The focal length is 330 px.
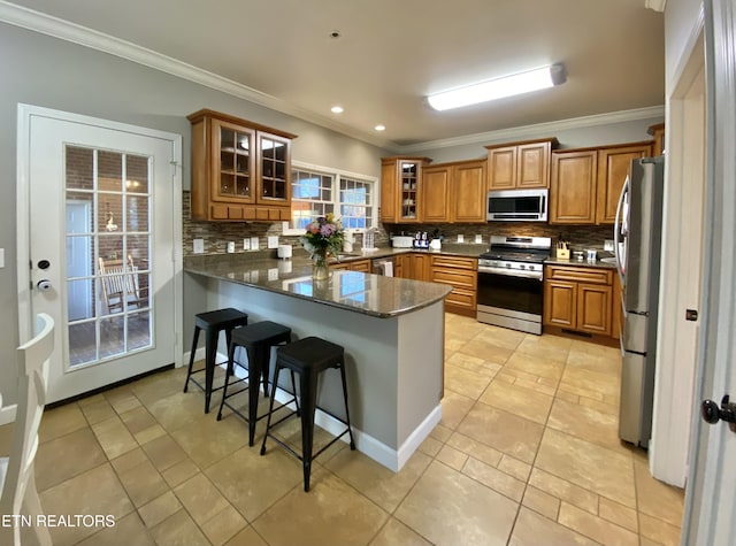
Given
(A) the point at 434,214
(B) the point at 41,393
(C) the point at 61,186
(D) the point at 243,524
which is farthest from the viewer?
(A) the point at 434,214

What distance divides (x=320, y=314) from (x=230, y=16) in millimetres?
2083

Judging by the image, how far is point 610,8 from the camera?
6.96 ft

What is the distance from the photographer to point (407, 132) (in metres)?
4.97

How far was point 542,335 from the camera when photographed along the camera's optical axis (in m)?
4.14

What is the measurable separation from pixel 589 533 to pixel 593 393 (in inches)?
60.3

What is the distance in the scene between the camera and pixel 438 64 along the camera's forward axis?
288 centimetres

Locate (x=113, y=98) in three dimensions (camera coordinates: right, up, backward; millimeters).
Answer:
(-1966, 1349, -2576)

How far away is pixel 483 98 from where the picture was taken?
3.39 meters

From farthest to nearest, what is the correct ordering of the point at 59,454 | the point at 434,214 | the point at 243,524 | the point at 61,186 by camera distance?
the point at 434,214 > the point at 61,186 > the point at 59,454 > the point at 243,524

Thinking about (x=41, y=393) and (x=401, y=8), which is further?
(x=401, y=8)

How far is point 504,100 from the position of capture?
3639 mm

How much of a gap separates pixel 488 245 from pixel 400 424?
390cm

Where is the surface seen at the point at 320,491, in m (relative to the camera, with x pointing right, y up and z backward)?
(-0.24, -1.12, -1.70)

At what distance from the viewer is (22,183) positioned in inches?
86.7

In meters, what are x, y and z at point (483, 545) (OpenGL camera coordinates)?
(0.49, -1.16, -1.42)

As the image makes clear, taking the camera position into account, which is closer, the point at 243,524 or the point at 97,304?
the point at 243,524

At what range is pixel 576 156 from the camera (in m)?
4.09

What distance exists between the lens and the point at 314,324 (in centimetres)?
223

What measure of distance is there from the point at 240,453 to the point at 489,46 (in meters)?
3.35

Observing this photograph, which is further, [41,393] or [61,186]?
[61,186]

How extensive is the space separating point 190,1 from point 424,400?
2921mm

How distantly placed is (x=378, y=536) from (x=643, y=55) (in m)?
3.81
